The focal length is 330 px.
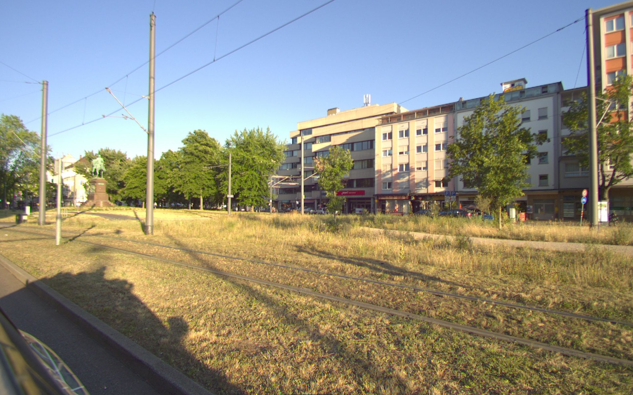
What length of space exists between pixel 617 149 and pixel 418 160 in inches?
1108

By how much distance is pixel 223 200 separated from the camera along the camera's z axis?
7005 cm

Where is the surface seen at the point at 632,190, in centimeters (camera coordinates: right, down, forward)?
(3742, -63, 3831)

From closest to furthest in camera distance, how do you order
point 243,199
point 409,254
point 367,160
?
point 409,254 < point 243,199 < point 367,160

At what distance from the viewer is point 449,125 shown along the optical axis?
52468mm

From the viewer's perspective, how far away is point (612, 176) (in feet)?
113

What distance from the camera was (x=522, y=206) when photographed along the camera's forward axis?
148 ft

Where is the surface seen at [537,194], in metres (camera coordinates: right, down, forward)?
(30.47, -0.26, 44.33)

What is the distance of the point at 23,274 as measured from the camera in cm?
660

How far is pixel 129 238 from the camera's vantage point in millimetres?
15873

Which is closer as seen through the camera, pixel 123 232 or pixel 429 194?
pixel 123 232

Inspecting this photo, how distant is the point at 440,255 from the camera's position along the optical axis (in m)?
9.96

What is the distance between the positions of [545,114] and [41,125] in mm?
56098

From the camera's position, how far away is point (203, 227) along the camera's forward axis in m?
22.7

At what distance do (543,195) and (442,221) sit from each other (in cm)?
3254

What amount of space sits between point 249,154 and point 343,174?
43678mm

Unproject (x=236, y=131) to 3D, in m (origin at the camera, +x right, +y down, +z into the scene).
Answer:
(-14.51, -12.20, 63.98)

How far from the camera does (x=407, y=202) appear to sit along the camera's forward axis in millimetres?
57005

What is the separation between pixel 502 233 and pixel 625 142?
74.9 feet

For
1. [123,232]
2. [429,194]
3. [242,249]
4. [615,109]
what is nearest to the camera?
[242,249]

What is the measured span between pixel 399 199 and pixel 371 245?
46590 mm

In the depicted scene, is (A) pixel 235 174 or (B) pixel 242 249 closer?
(B) pixel 242 249

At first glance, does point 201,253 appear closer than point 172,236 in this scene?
Yes
